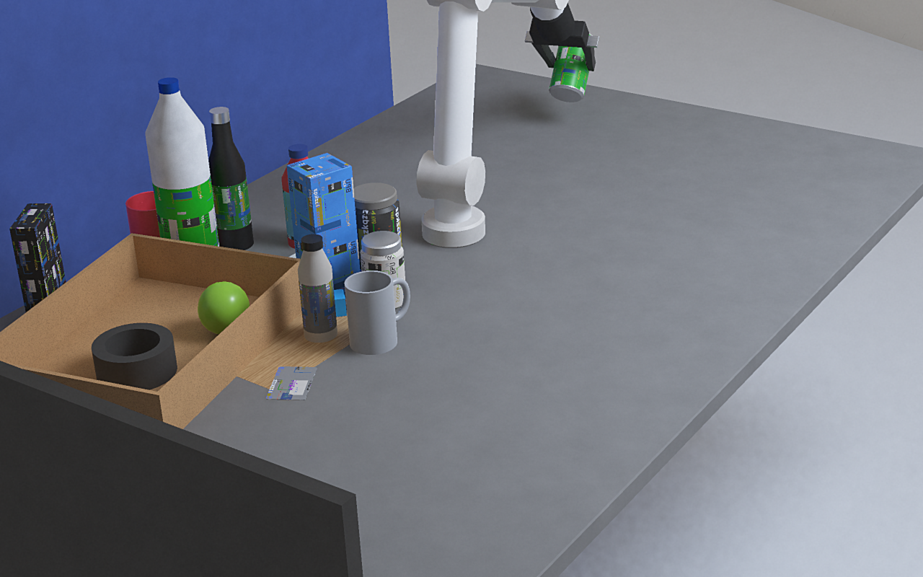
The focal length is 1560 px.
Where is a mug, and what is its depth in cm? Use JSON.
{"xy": [373, 311], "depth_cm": 215.4}
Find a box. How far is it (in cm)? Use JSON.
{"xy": [326, 211], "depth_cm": 226.0}
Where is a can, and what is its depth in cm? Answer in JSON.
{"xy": [569, 74], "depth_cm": 284.3}
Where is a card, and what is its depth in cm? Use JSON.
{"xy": [291, 383], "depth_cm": 212.4}
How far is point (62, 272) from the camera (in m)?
2.330
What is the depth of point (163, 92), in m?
2.301
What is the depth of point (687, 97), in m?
5.138
